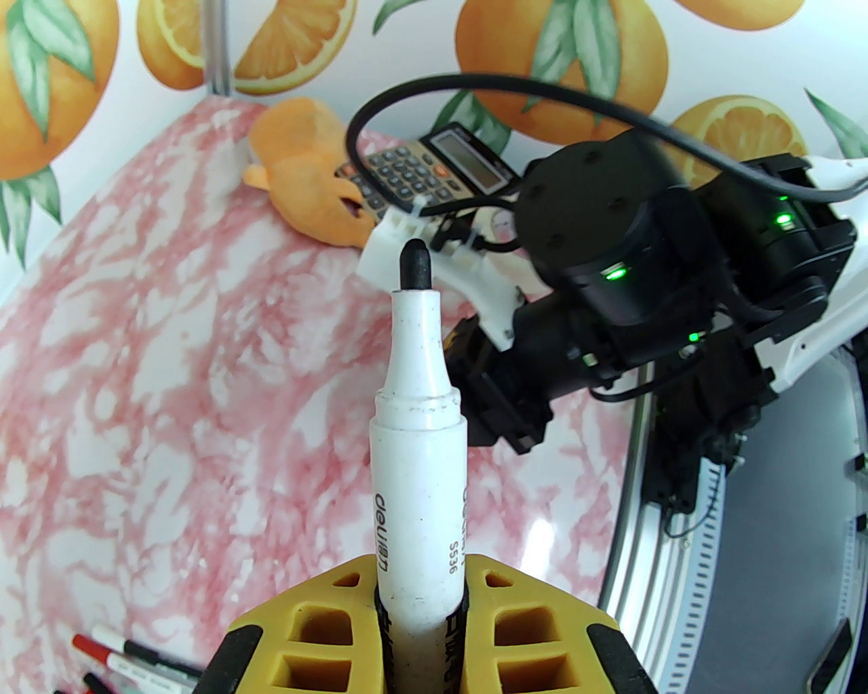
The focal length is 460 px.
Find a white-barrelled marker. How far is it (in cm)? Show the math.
Position in the image: (417, 425)
Endpoints: (371, 467), (467, 465)
Size in pixels = sqrt((467 - 371)^2 + (467 - 465)^2) = 96 px
Real size: about 1.4 cm
Distance from the camera = focal length * real size / size in pixels = 460 * 1.4 / 96 = 6.7 cm
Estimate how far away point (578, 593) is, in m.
0.330
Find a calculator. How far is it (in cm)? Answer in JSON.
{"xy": [447, 165], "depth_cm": 52.6}
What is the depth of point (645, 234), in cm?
14.0
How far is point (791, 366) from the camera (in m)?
0.267
